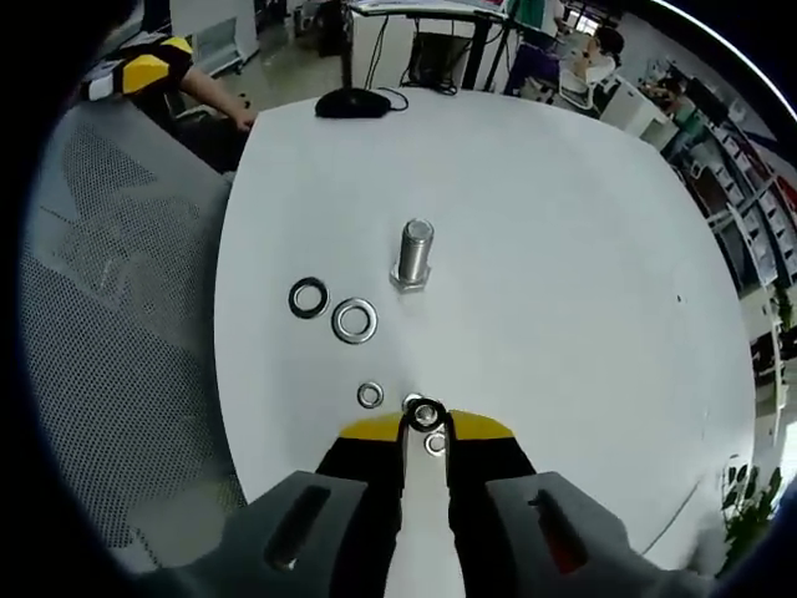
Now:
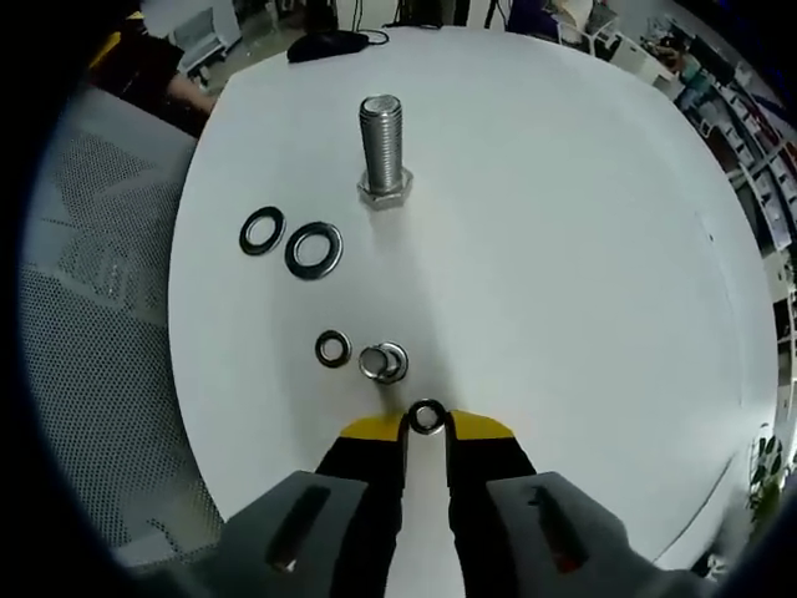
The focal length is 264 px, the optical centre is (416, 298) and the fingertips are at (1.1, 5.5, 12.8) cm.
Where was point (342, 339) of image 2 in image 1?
[376, 389]
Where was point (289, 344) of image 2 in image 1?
[335, 392]
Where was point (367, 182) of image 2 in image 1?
[397, 272]
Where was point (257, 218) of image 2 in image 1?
[303, 286]
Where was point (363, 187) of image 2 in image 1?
[393, 275]
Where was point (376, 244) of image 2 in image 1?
[404, 321]
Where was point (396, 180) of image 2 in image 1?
[420, 274]
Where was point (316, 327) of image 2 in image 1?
[357, 379]
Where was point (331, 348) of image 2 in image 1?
[369, 395]
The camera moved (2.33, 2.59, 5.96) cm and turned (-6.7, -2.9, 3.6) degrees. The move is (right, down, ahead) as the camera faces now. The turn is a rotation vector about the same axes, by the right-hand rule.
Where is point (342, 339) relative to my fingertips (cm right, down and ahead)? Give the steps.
In image 1: (376, 389)
Lens distortion: small
Without the rotation = (376, 389) rotated by (6.7, 2.9, -3.6) degrees = (395, 357)
Disparity in x = 395 - 342 = 53 px
Pixels from centre = 395 - 416 = -21 px
Depth = (focal length * move right - pixels from centre * move ahead) / disparity = (264 * 2.33 - (-21) * 5.96) / 53 = (615.12 - (-125.16)) / 53 = 740.28 / 53 = 14.0 cm
Right of the camera ~ -4.1 cm
Down from the camera ~ 2.3 cm
From the fingertips = (right, down, depth) - fingertips = (-4.1, 2.3, 14.0) - (1.1, 5.5, 12.8) = (-5.2, -3.2, 1.2) cm
Would the fingertips close on that exact spot? no
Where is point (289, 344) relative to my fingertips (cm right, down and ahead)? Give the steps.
In image 1: (335, 392)
Lens distortion: small
Without the rotation = (335, 392) rotated by (6.7, 2.9, -3.6) degrees = (357, 362)
Disparity in x = 357 - 289 = 68 px
Pixels from centre = 357 - 416 = -59 px
Depth = (focal length * move right - pixels from centre * move ahead) / disparity = (264 * 2.33 - (-59) * 5.96) / 68 = (615.12 - (-351.64)) / 68 = 966.76 / 68 = 14.2 cm
Right of the camera ~ -7.5 cm
Down from the camera ~ 2.8 cm
From the fingertips = (right, down, depth) - fingertips = (-7.5, 2.8, 14.2) - (1.1, 5.5, 12.8) = (-8.6, -2.7, 1.4) cm
Would the fingertips close on that exact spot? no
